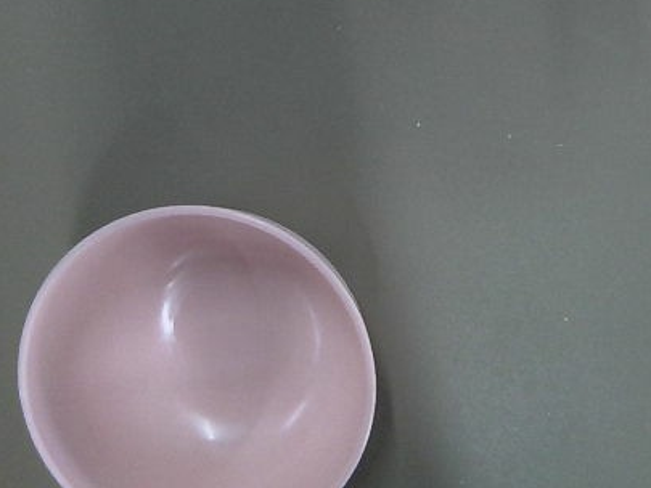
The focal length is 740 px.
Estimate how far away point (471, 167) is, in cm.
32.3
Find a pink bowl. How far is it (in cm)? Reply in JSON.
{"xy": [200, 381], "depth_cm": 32.8}
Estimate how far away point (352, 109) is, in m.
0.322
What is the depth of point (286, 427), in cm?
32.5
